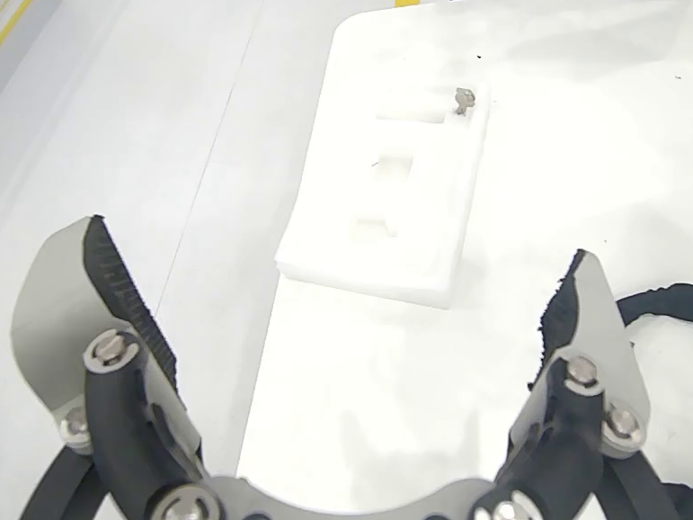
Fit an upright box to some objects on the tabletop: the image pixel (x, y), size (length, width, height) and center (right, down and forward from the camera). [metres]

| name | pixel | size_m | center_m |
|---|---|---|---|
| white foam tray | [382, 208] | [0.297, 0.216, 0.040] | [0.049, -0.094, 0.526] |

